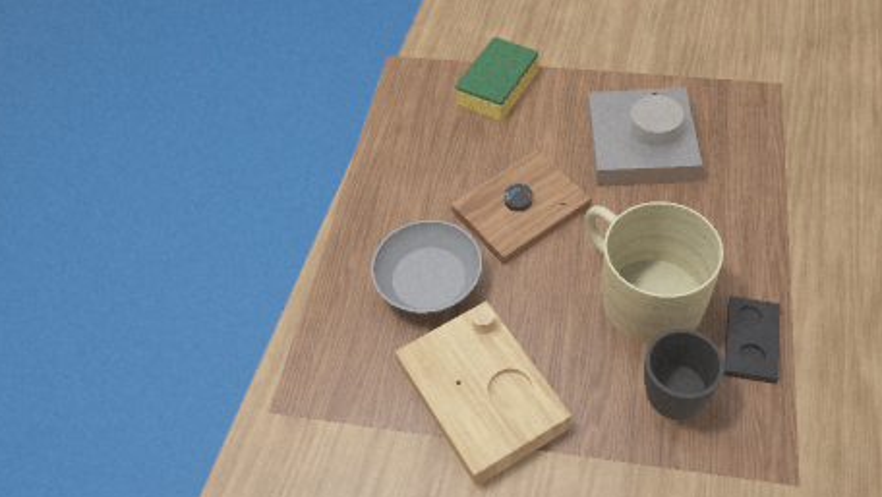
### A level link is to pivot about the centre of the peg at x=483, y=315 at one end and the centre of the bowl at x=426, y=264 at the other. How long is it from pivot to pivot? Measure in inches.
3.2

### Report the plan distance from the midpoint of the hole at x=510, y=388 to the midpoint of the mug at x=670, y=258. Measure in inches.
6.4

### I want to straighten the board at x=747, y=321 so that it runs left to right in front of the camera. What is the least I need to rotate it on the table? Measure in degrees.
76

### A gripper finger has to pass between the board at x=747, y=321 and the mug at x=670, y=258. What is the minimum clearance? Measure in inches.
0.8

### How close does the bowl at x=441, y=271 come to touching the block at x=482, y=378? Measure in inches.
0.4

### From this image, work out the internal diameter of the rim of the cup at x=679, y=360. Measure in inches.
2.2

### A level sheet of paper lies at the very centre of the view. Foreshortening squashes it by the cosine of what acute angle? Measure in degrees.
36

